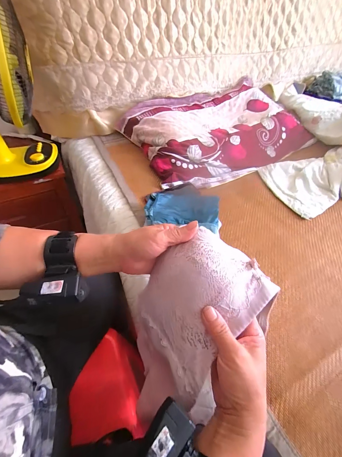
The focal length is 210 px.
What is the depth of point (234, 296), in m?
0.203
